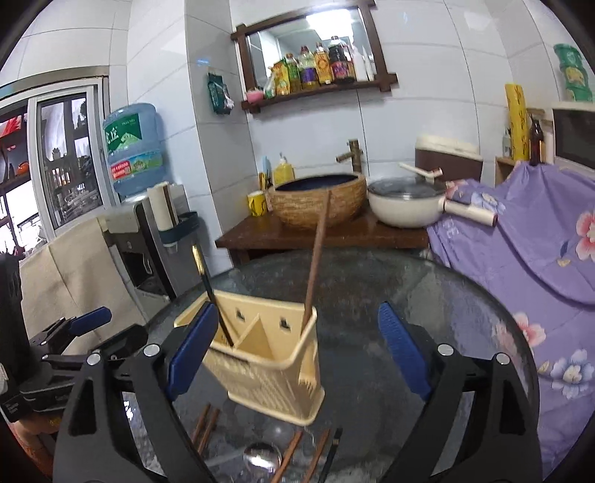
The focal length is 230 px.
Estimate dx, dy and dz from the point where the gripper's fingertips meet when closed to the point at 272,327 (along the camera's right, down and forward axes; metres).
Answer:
(-0.029, 0.062, 0.112)

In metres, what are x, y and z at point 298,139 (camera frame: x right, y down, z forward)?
(0.008, -0.507, 1.074)

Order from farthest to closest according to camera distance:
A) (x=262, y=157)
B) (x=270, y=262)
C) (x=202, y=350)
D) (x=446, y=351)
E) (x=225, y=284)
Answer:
1. (x=262, y=157)
2. (x=270, y=262)
3. (x=225, y=284)
4. (x=202, y=350)
5. (x=446, y=351)

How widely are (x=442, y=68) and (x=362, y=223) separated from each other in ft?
2.871

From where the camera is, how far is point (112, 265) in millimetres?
842

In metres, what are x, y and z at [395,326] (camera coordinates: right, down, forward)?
(0.045, 0.040, 0.094)

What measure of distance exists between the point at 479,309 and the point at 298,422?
36.8cm

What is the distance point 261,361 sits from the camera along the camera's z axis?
0.527ft

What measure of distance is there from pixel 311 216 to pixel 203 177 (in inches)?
18.84

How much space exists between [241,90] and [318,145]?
534 millimetres

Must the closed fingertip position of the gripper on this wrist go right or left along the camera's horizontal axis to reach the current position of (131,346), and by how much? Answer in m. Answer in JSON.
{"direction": "left", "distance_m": 0.118}

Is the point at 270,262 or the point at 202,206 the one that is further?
the point at 202,206

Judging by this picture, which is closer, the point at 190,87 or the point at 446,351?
the point at 446,351

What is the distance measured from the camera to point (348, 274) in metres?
0.527

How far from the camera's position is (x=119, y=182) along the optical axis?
71.5 centimetres

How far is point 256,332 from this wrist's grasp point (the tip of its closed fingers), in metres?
0.135

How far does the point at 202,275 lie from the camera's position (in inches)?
10.10

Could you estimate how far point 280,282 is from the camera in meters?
0.549

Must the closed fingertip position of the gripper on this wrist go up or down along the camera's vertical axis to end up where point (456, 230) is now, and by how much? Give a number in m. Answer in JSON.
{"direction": "up", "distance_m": 0.066}

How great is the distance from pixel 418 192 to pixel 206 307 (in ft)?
2.250

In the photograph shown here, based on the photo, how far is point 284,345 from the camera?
0.243m

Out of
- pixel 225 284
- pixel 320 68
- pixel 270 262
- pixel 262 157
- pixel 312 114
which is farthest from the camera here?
pixel 262 157

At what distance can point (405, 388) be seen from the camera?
0.237 meters

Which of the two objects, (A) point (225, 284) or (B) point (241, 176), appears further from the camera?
(B) point (241, 176)

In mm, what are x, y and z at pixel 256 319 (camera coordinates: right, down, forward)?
(-45, 88, 241)

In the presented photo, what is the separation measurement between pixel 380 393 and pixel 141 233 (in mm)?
882

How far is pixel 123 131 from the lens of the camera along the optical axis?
63.0 cm
